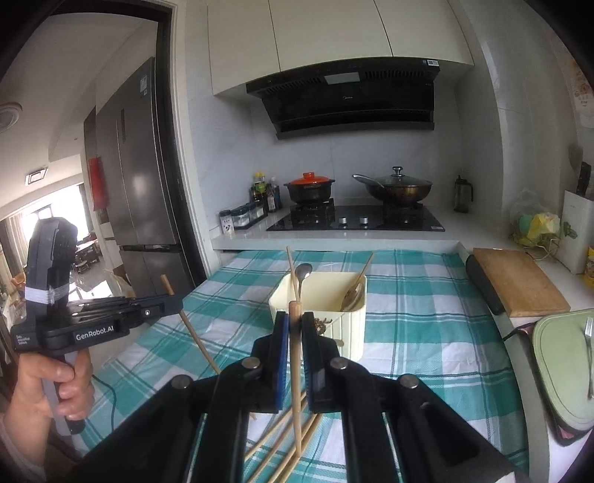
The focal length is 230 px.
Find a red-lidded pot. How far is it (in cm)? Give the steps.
Location: (312, 188)
Edge pixels: (288, 189), (331, 186)
Size in the image = sqrt((331 - 288)^2 + (189 - 186)^2) = 43 px
True size: about 20.2 cm
Depth = focal length * true size / size in the image = 230 * 20.2 / 43 = 108.0 cm
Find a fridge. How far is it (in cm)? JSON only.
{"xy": [145, 215], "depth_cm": 104.9}
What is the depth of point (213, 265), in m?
1.02
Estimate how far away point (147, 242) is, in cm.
113.4
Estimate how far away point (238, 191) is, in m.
1.20
